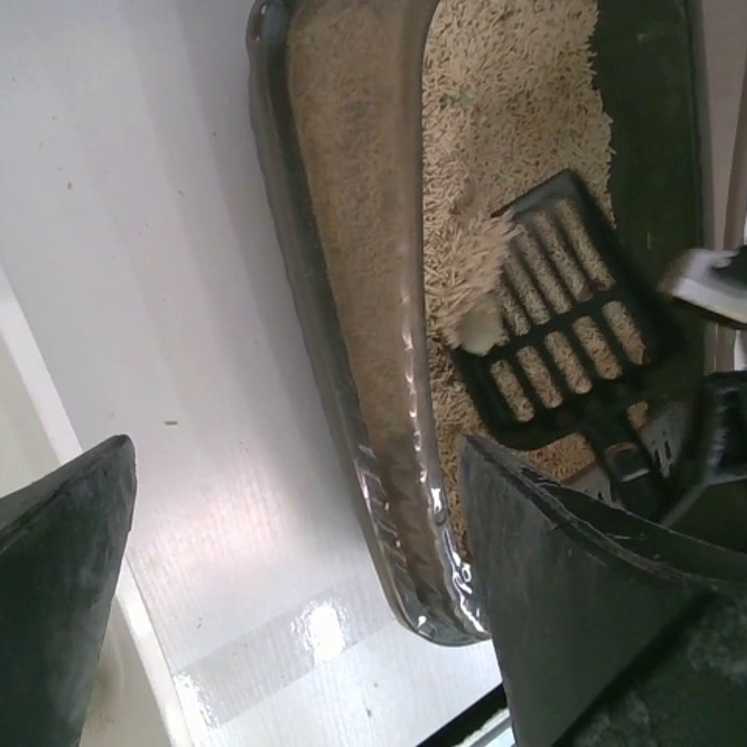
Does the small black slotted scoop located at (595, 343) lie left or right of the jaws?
Right

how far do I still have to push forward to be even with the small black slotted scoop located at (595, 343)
11.8 centimeters

